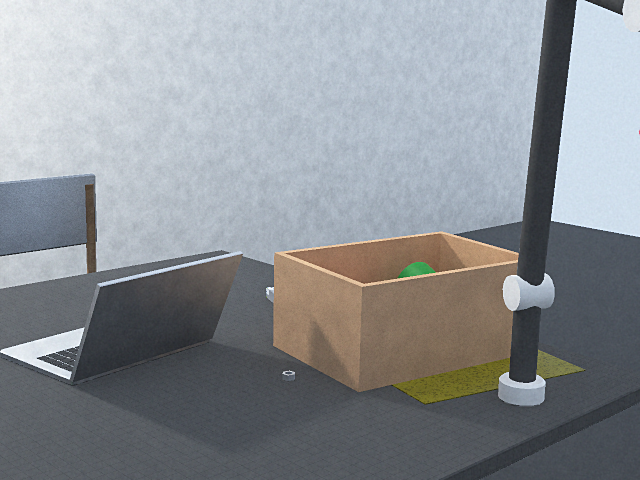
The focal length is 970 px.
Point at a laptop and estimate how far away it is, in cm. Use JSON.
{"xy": [136, 322], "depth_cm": 155.0}
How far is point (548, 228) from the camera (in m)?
1.43
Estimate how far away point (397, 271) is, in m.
1.84
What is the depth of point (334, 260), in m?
1.75
